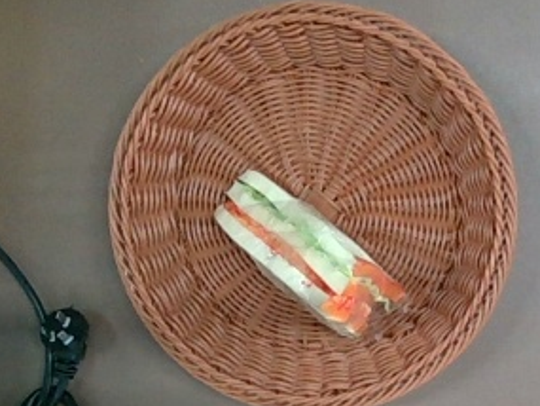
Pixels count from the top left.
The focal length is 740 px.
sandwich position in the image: (x=313, y=253)
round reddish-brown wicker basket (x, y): (x=395, y=103)
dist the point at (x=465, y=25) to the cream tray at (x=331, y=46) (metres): cream tray not found
